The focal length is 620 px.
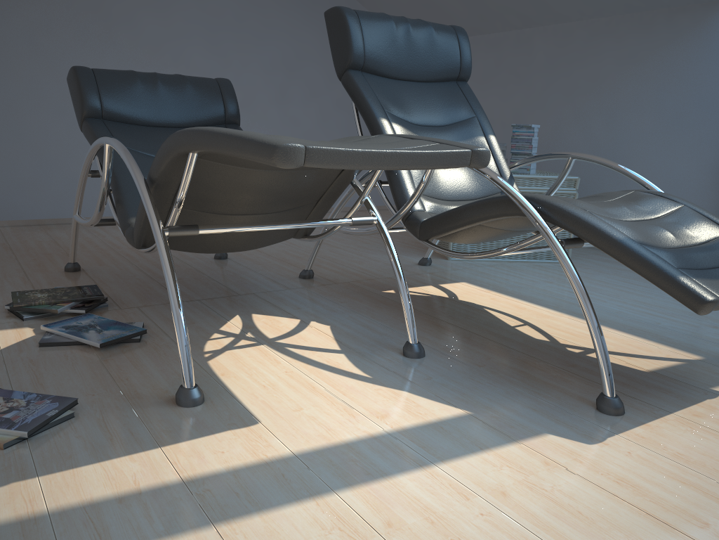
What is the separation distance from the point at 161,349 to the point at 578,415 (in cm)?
129

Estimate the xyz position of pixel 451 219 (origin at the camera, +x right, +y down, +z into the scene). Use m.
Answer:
(0.33, -0.18, 2.22)

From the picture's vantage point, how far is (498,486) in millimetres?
1317

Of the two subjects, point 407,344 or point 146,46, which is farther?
point 146,46

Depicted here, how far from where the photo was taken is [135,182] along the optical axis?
1.86 meters

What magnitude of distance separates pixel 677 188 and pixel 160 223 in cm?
319

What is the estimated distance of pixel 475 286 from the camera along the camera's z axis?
306 cm

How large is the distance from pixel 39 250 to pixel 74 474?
2.55m

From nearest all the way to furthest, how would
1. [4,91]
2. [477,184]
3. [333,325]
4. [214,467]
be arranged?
[214,467]
[333,325]
[477,184]
[4,91]

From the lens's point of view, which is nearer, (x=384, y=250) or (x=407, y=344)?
(x=407, y=344)

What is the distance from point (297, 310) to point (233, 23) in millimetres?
3129

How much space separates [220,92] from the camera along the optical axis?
301cm

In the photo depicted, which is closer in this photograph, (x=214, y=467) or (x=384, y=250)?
(x=214, y=467)

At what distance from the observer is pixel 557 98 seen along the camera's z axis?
4404 mm

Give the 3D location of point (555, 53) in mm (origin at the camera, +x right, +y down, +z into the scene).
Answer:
(1377, -1526, 4386)

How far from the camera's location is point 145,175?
8.13 ft

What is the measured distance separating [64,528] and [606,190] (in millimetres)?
3851

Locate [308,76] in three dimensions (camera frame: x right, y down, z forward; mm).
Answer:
(-427, -1617, 5223)

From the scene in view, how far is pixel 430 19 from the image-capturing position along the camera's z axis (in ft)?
16.6

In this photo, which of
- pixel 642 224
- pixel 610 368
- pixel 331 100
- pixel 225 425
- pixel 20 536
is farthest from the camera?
pixel 331 100

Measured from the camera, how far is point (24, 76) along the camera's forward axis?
13.4 feet

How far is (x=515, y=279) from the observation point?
10.6 feet

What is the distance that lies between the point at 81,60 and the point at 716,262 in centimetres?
408
